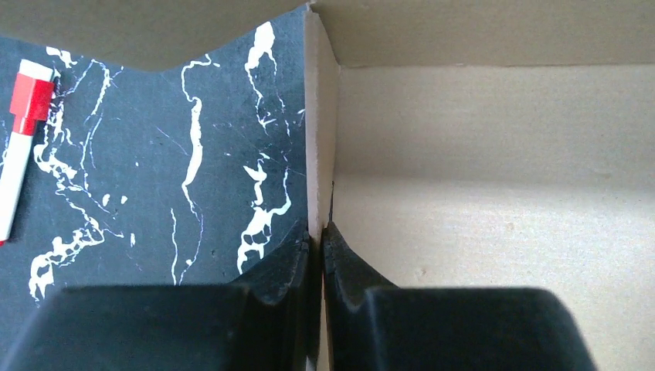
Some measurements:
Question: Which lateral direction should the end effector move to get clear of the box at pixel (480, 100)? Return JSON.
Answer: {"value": "left"}

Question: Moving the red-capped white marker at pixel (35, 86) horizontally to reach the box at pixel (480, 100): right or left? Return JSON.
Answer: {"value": "right"}

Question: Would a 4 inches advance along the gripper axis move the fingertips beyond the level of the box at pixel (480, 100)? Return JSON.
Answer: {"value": true}

